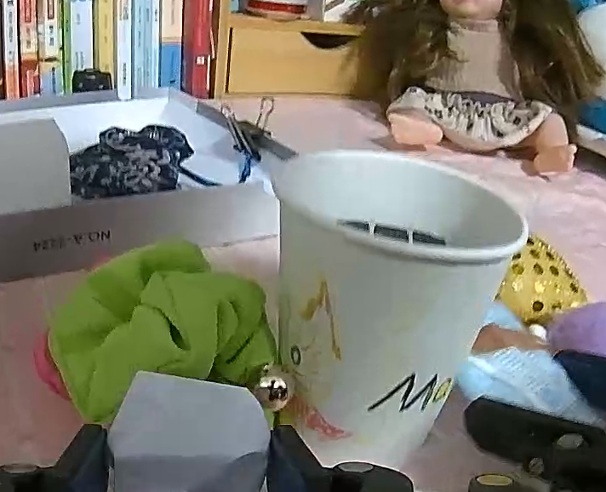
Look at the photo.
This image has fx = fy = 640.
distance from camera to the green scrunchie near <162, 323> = 18 centimetres.
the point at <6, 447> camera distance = 19 centimetres.
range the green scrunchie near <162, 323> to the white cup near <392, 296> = 7 centimetres.
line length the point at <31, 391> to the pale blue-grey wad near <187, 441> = 10 centimetres.
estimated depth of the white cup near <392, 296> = 16 centimetres.
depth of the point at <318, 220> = 16 centimetres.
